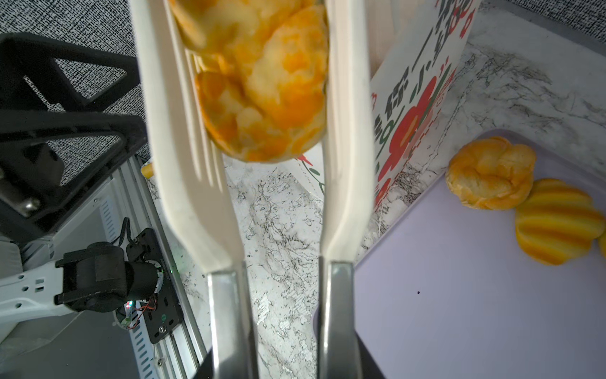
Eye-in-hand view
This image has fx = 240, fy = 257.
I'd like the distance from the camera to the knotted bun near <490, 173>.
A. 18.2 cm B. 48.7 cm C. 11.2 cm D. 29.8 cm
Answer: D. 29.8 cm
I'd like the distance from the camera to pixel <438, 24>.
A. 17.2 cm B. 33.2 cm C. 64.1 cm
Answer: A. 17.2 cm
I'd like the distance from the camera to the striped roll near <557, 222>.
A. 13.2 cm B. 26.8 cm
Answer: B. 26.8 cm
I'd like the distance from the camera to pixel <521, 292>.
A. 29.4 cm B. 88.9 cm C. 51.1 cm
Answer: A. 29.4 cm
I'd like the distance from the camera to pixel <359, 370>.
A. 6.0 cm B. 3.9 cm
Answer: A. 6.0 cm
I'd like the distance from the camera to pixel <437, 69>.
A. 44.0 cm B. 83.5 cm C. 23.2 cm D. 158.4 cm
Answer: C. 23.2 cm
